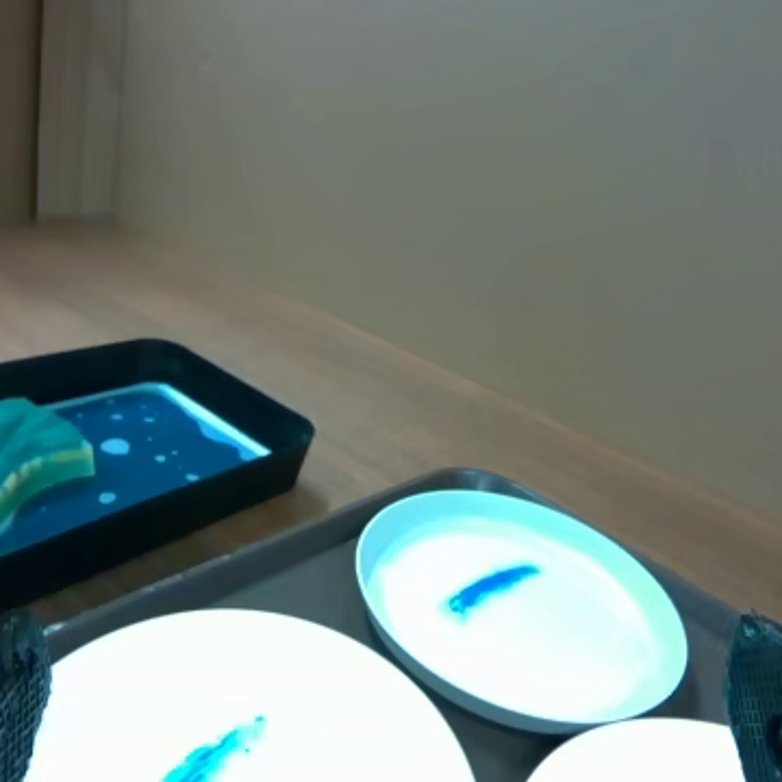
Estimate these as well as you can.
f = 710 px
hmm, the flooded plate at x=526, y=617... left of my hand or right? right
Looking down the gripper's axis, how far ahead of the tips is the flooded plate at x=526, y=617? about 23.5 centimetres
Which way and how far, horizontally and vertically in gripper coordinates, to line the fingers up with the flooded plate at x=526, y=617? right by 7.7 centimetres / down by 21.0 centimetres
